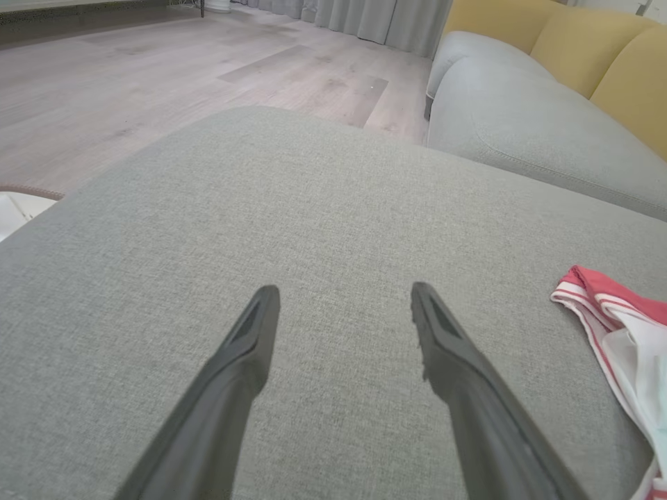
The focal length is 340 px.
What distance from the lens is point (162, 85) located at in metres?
1.416

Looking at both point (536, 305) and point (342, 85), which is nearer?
point (536, 305)

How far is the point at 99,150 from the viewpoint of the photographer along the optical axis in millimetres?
973

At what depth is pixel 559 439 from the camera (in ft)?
0.560

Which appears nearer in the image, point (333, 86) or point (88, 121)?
point (88, 121)

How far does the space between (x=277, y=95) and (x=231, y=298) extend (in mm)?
1610

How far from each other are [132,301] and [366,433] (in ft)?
0.486

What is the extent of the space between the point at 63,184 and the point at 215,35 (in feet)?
6.238

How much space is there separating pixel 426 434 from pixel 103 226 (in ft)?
0.805

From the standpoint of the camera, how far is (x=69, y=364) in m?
0.165

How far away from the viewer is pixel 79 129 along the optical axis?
40.75 inches

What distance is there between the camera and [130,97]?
127.1 cm

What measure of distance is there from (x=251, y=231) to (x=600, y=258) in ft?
1.010

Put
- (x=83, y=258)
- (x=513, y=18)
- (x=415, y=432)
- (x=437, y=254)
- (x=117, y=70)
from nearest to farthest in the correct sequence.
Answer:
1. (x=415, y=432)
2. (x=83, y=258)
3. (x=437, y=254)
4. (x=117, y=70)
5. (x=513, y=18)

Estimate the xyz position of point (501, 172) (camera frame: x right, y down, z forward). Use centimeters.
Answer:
(21.7, -10.0, 43.3)

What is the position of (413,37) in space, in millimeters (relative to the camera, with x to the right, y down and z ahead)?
(780, -2073, 3323)

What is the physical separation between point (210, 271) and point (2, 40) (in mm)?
2134

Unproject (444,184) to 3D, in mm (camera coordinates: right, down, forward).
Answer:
(117, -69, 359)

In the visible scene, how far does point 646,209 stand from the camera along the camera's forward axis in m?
0.619

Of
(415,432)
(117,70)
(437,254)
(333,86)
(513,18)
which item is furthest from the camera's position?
(513,18)

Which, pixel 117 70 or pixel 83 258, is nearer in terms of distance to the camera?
pixel 83 258

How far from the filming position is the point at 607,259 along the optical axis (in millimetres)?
297

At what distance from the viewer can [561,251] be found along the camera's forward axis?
0.294 metres
